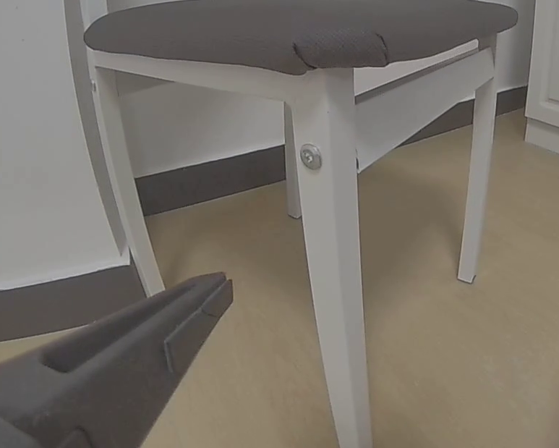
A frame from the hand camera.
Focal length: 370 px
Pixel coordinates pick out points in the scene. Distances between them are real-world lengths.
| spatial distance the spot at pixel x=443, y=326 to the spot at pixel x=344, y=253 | 14.7 in. |
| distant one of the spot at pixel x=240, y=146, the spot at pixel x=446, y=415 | The spot at pixel x=240, y=146. |
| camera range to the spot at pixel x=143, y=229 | 21.6 in. |
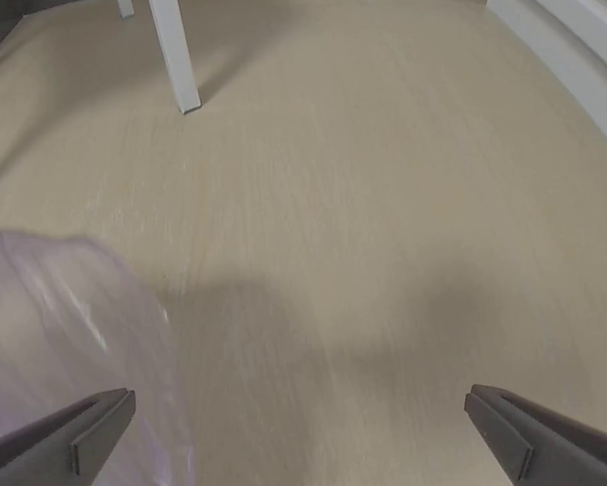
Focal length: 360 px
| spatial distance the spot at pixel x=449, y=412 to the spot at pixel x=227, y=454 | 6.7 in. |
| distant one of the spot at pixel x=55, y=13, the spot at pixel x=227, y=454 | The spot at pixel x=55, y=13. |
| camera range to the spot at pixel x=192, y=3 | 23.4 in. |
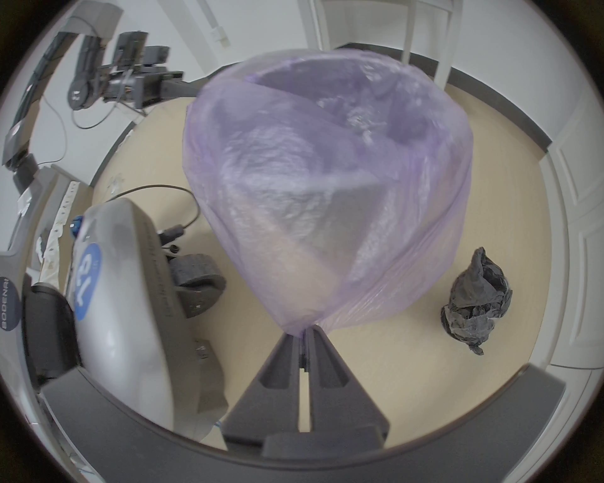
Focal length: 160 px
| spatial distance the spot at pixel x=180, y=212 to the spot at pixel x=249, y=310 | 15.0 in. |
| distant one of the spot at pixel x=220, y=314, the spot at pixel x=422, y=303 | The spot at pixel x=220, y=314. |
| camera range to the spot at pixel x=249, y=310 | 12.0 in. |
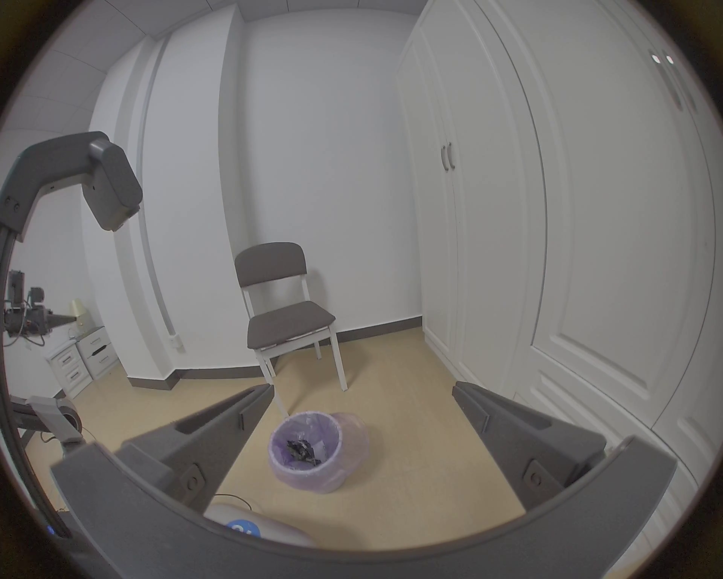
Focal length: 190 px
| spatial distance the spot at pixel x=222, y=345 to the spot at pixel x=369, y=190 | 53.5 in. |
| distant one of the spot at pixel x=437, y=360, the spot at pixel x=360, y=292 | The spot at pixel x=360, y=292. |
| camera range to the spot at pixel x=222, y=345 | 40.8 in. |
